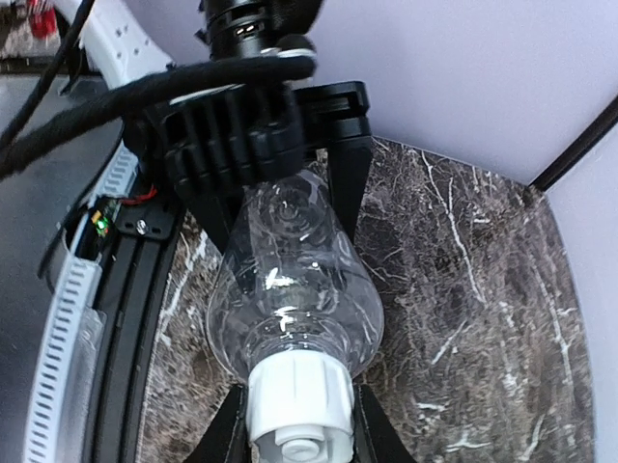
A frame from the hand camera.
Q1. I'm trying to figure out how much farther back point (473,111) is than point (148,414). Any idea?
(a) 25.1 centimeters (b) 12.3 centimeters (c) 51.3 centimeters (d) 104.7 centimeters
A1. a

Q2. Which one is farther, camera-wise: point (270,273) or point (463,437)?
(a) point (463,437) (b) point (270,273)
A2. a

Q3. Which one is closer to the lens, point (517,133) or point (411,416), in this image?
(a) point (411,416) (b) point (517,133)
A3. a

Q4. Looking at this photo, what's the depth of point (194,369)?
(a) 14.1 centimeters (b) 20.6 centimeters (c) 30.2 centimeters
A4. c

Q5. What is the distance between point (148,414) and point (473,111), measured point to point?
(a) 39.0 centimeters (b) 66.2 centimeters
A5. b

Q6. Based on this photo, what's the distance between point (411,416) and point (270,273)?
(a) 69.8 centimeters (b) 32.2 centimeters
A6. b

